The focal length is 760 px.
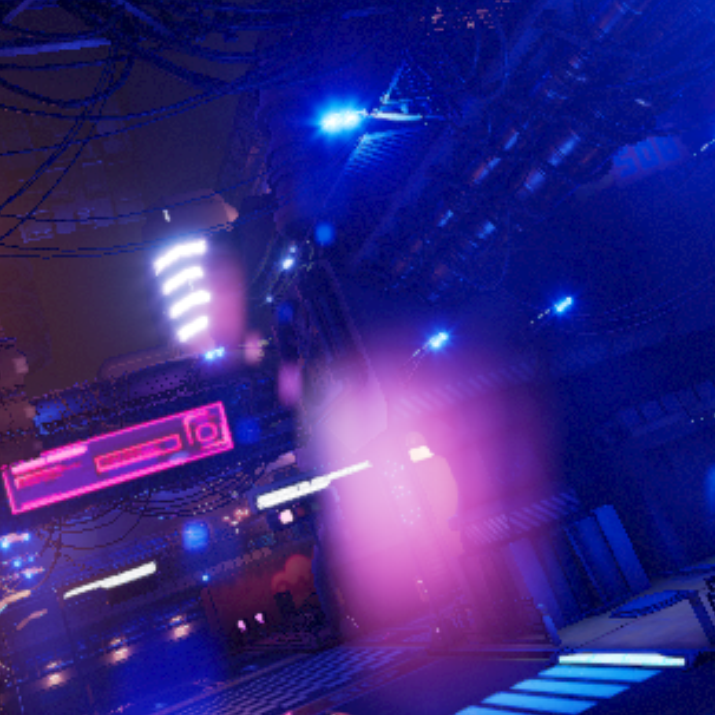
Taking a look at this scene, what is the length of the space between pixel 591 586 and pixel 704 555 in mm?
4606

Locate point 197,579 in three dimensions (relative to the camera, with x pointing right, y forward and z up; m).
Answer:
(-13.45, 60.60, -18.21)

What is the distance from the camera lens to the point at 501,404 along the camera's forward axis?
83.5 feet

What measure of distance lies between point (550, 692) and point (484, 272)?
10782mm

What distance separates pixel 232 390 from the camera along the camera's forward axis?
42.2 meters

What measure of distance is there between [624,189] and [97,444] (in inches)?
1090

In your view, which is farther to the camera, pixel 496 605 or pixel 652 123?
pixel 496 605

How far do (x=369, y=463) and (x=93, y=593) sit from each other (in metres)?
38.9

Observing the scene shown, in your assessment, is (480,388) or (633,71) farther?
(480,388)

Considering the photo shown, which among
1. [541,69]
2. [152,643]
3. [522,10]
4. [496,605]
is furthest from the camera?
[152,643]

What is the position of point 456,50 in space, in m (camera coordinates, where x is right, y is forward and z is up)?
(1.89, 15.66, 6.19)

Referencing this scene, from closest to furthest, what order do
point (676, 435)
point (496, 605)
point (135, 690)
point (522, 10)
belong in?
1. point (522, 10)
2. point (496, 605)
3. point (676, 435)
4. point (135, 690)

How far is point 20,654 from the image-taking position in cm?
5378

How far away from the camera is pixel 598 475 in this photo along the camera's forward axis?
2675cm

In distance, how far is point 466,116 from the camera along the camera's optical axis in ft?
57.2

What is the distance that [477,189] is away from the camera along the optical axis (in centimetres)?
1947

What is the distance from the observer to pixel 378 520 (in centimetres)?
4315

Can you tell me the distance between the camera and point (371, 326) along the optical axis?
2399 cm

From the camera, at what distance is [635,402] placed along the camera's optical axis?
2951 centimetres

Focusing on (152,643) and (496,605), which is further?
(152,643)

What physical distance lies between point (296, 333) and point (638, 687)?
14937 mm

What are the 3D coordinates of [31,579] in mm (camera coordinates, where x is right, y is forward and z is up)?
(-25720, 56347, -17405)

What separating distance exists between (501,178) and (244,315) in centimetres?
2946
